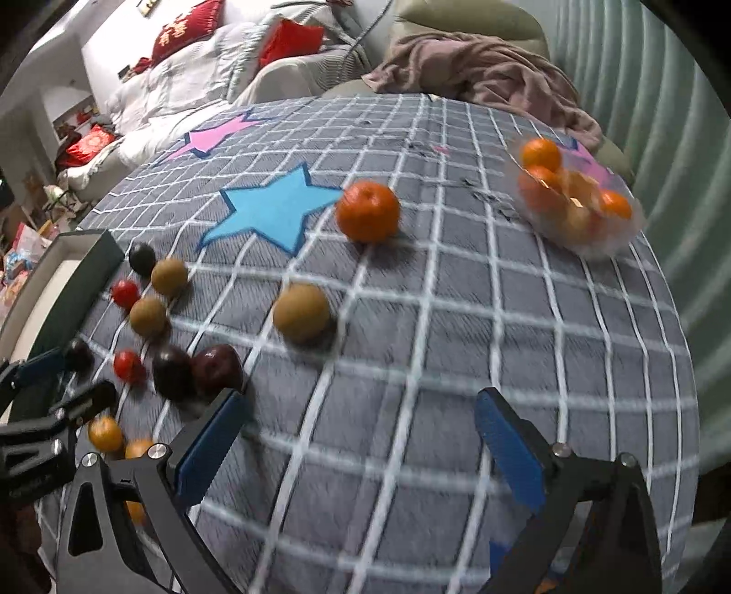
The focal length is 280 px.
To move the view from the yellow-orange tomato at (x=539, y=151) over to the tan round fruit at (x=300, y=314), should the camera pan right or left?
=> Left.
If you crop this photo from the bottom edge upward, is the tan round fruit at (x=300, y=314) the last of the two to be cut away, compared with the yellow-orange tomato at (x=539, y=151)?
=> No.
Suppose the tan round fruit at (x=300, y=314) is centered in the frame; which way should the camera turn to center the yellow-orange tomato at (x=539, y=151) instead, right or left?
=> Right.
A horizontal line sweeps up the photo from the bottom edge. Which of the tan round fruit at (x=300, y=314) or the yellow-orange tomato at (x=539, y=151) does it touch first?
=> The tan round fruit.
